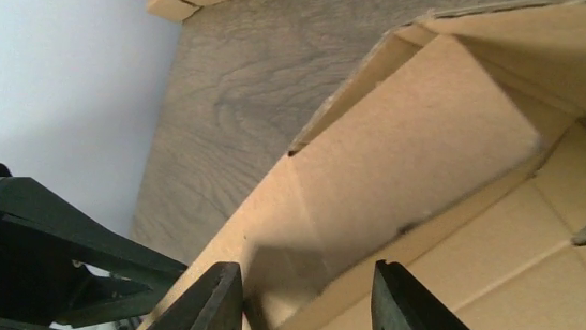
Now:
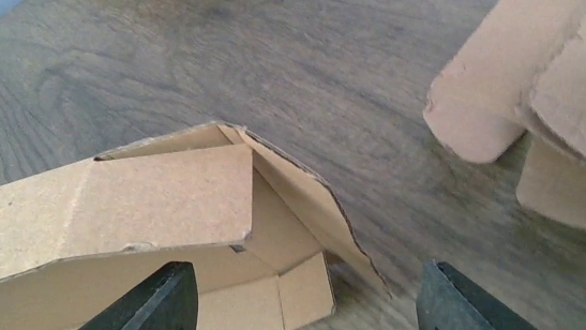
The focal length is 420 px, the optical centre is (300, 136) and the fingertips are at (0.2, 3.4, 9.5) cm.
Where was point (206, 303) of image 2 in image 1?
[463, 239]
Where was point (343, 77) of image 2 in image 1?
out of view
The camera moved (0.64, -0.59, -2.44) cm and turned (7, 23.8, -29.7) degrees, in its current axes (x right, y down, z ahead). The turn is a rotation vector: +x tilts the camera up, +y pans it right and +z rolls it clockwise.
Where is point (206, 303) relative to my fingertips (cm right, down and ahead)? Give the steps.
Same point in image 1: (463, 239)
Lens distortion: small
Without the rotation = (463, 239) rotated by (-7, -23.8, 29.7) degrees = (207, 312)
Parallax in y = 312 - 303 = 9 px, too small to triangulate
Depth by eye ≈ 21.9 cm
Right of the camera = (x - centre x) * depth / focal length = (206 - 300) * 21.9 / 420 = -4.9 cm
Down from the camera = (y - centre y) * depth / focal length = (303 - 136) * 21.9 / 420 = 8.7 cm
From the fingertips = (right, down, depth) - fingertips = (-4.9, 8.7, 21.9) - (0.2, 3.4, 9.5) = (-5.1, 5.3, 12.4) cm
Would the fingertips close on that exact spot? no
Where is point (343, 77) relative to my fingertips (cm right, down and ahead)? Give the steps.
Same point in image 1: out of view, so can't triangulate
Depth by eye ≈ 28.6 cm
Right of the camera = (x - centre x) * depth / focal length = (343 - 300) * 28.6 / 420 = 2.9 cm
Down from the camera = (y - centre y) * depth / focal length = (77 - 136) * 28.6 / 420 = -4.0 cm
From the fingertips = (right, down, depth) - fingertips = (2.9, -4.0, 28.6) - (0.2, 3.4, 9.5) = (2.7, -7.4, 19.1) cm
Would the fingertips close on that exact spot? no
